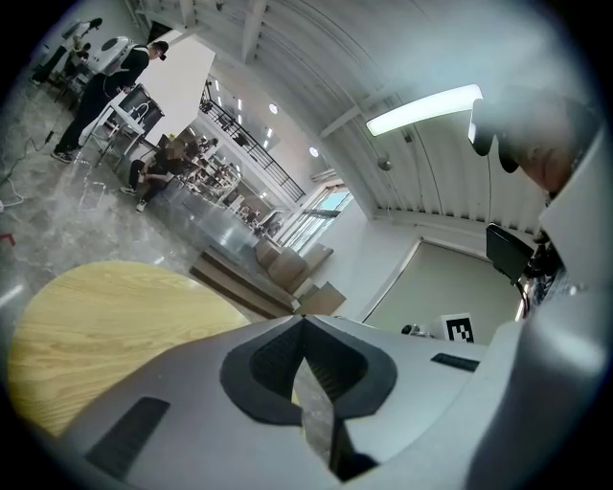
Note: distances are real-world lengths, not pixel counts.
distance from the spot at pixel <329, 246> to the spot at pixel <255, 293>: 1.85 metres
camera-to-spot at pixel <364, 277> distance: 2.17 metres
Distance (the spot at pixel <364, 277>, the spot at pixel <371, 176>): 1.70 metres
lens-to-spot at pixel <379, 263> distance: 2.14 metres
the spot at pixel <255, 293> camera range: 2.05 metres
